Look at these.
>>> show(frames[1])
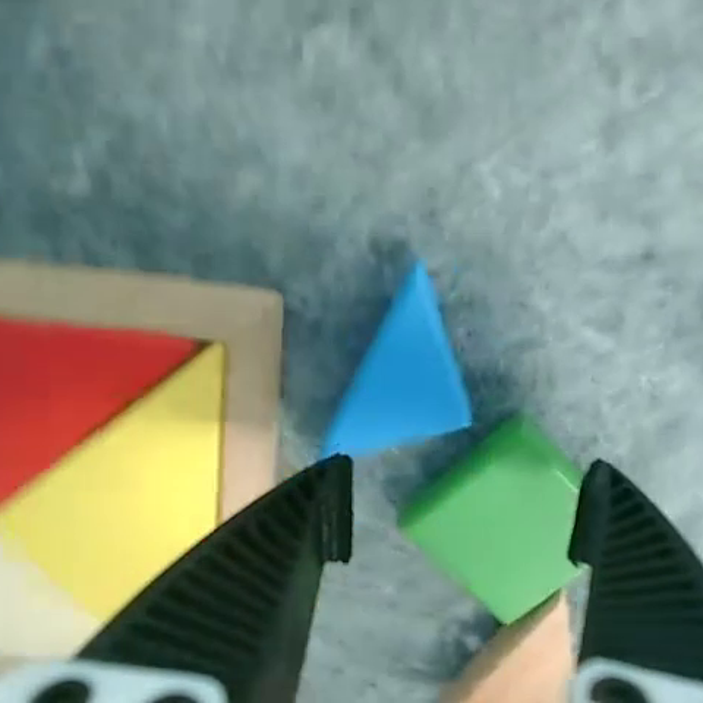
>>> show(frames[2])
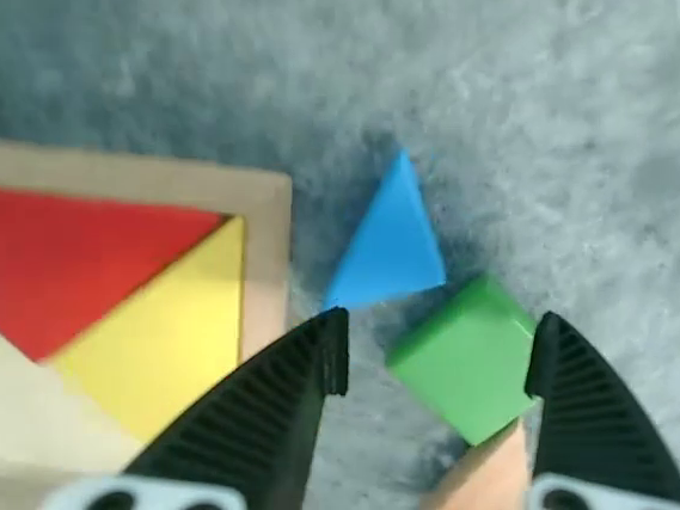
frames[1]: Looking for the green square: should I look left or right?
right
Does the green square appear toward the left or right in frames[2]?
right
